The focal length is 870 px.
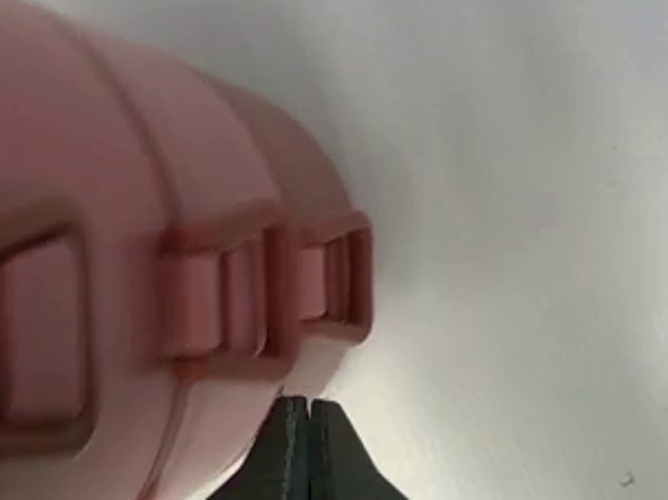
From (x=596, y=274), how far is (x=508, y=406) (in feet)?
0.186

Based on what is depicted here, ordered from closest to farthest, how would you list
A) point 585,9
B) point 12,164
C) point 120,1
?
point 12,164 → point 585,9 → point 120,1

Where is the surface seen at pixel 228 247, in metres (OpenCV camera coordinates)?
(-0.024, 0.000, 0.192)

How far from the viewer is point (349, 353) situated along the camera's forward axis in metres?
0.327

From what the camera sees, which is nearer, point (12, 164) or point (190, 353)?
point (12, 164)

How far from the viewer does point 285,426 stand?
127 mm

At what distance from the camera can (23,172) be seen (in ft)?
0.474

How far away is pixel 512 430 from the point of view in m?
0.312

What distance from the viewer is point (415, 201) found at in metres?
0.320

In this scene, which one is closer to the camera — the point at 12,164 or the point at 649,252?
the point at 12,164

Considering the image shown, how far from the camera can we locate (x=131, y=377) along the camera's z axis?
156mm

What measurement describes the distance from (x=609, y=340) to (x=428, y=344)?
64 mm

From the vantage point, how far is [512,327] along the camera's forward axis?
31.1cm

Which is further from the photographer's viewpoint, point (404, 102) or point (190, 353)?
point (404, 102)

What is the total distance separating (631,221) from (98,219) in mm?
203

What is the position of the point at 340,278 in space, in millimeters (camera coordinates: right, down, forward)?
(2, 9, 270)

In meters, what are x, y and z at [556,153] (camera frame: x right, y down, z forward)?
(0.078, -0.034, 0.305)

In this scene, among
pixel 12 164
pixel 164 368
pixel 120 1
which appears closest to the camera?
pixel 12 164

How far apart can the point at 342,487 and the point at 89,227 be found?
76 mm

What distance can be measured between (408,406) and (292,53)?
140 millimetres

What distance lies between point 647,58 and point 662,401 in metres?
0.117

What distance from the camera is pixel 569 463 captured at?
306 millimetres

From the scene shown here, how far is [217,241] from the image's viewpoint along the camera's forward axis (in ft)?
0.615
